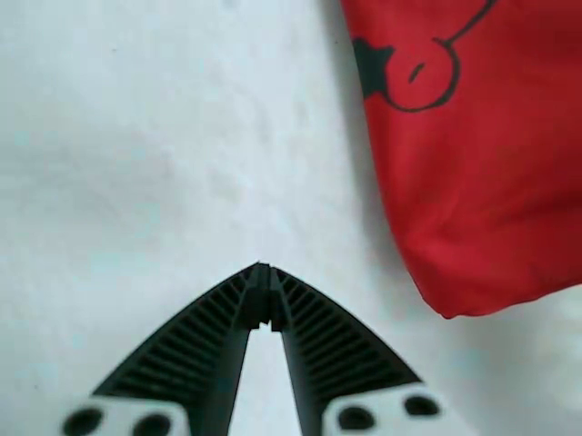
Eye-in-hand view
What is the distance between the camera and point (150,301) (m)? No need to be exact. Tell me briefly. 0.19 m or so.
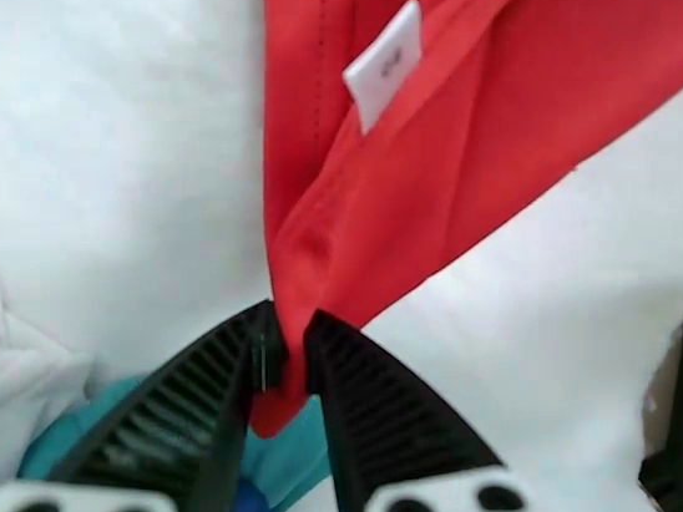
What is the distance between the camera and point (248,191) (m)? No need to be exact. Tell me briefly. 0.15 m or so.
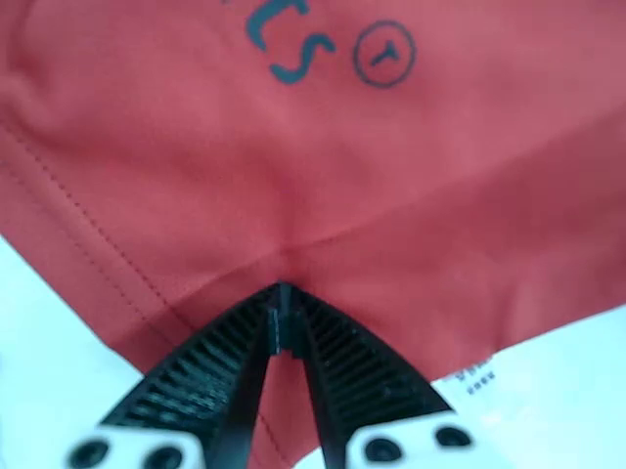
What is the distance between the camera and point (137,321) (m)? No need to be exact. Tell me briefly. 0.12 m or so.
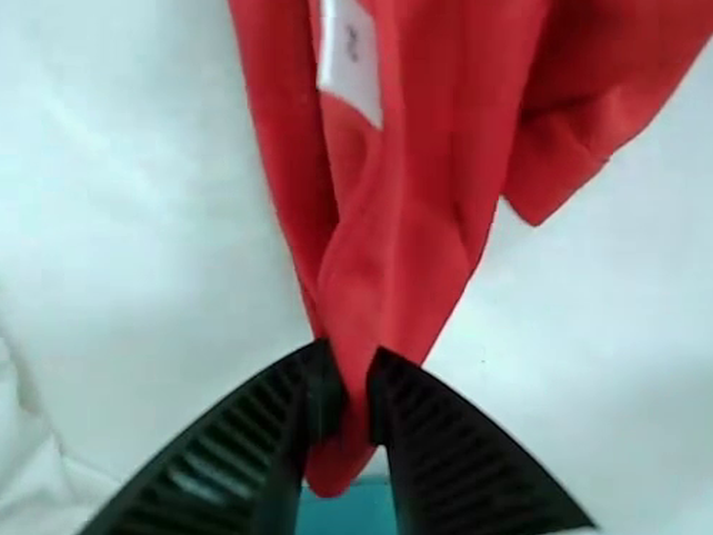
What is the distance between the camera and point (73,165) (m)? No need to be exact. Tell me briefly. 0.14 m or so.
